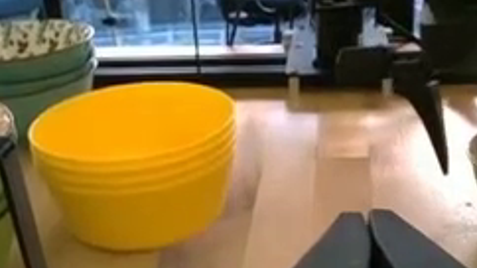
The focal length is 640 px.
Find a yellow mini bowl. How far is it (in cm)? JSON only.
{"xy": [127, 127], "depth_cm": 42.5}
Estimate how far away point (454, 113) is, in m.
0.669
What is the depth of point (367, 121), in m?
0.650
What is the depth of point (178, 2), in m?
3.111
